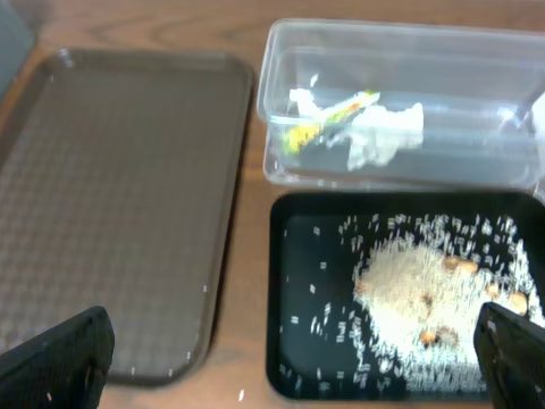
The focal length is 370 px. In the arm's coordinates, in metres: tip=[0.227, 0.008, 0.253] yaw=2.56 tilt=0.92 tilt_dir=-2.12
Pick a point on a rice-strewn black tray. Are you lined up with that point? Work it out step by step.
Rice-strewn black tray: at (313, 261)
Where the gripper would land if it went straight down: (297, 382)
Gap right in the image ≈ 0.018 m
Gap up in the image ≈ 0.110 m
Image right, in the arm's axes = (cos(yaw), sin(yaw)) = (cos(2.56), sin(2.56)) = (-0.836, 0.549)
Image up, in the arm's axes = (-sin(yaw), cos(yaw)) = (-0.549, -0.836)
Move = gap right × image right + gap up × image up = 0.018 × (-0.836, 0.549) + 0.110 × (-0.549, -0.836) = (-0.075, -0.082) m
Goal = tip + move = (0.227, 0.008) + (-0.075, -0.082) = (0.152, -0.074) m
Length of the move = √((-0.075)² + (-0.082)²) = 0.111 m
Lined up (within 0.02 m)? 0.111 ≥ 0.02, so no
